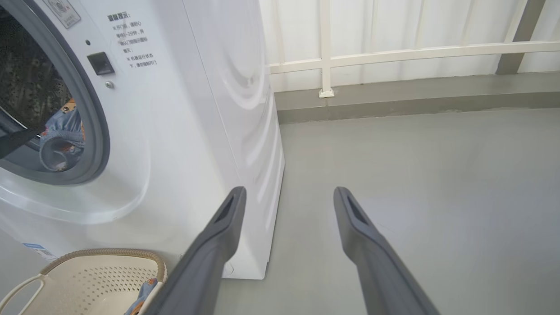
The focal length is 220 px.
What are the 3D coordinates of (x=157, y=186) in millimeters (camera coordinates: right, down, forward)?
(-173, 41, 315)

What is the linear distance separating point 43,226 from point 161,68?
47.9 cm

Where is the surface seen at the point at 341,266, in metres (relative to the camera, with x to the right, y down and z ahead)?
(0.133, 0.234, 0.476)

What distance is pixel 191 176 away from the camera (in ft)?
0.97

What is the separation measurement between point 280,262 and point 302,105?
72.1 cm

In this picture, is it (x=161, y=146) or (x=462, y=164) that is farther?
(x=462, y=164)

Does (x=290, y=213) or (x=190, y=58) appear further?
(x=290, y=213)

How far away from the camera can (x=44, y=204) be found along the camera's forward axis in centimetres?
40.1

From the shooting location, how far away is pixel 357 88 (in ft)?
3.62

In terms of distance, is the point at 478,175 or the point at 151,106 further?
the point at 478,175

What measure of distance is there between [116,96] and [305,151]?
671 millimetres

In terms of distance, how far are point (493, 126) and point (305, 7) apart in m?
0.85

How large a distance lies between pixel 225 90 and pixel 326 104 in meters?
0.77

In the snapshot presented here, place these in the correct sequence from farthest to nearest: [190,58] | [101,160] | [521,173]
[521,173], [101,160], [190,58]

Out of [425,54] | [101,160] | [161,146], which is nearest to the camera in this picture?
[161,146]

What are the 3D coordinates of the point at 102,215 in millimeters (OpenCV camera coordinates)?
(-317, 104, 391)

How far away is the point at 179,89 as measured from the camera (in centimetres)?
22.5

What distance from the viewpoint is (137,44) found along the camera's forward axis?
0.666 ft

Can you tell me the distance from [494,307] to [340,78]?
101.2 centimetres

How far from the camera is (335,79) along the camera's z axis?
3.708ft

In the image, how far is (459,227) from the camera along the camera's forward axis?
498mm

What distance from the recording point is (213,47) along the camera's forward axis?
27.9 centimetres

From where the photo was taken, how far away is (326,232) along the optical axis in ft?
1.81
